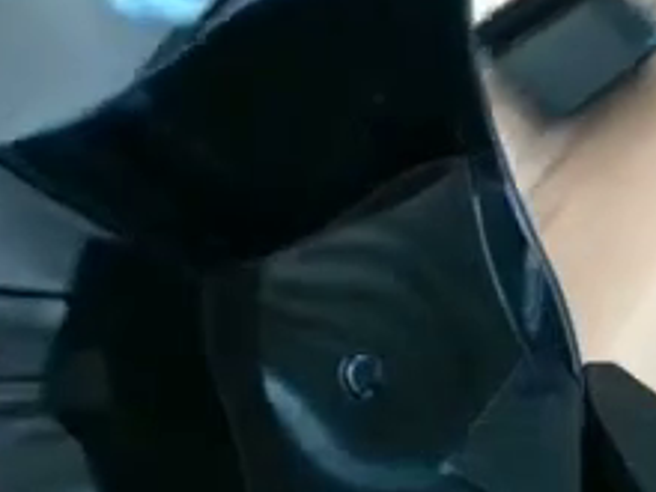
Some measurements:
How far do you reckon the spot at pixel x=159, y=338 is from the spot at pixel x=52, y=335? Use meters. 0.016 m
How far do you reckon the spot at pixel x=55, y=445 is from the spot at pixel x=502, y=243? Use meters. 0.071 m
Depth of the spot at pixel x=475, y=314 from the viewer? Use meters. 0.142 m
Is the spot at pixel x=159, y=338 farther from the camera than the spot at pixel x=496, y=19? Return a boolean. false
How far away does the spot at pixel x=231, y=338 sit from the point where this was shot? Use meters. 0.160 m
